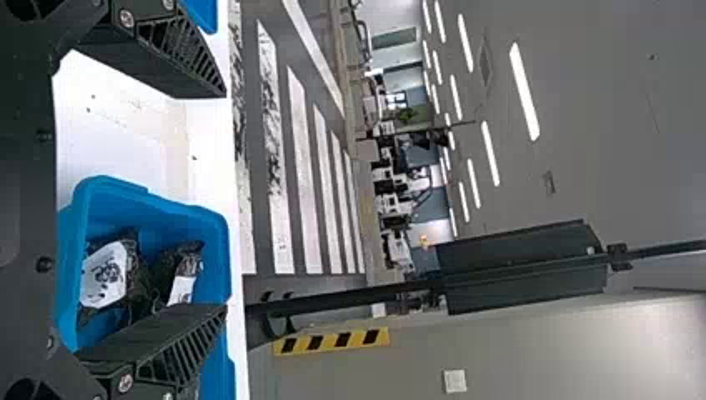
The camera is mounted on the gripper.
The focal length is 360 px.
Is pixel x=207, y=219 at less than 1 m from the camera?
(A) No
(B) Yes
(B) Yes
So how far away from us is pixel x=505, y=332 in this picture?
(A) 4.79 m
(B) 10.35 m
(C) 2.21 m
(C) 2.21 m
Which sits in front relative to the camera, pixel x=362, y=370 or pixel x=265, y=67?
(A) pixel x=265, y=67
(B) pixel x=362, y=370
(B) pixel x=362, y=370
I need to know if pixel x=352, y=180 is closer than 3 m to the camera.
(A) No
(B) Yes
(A) No
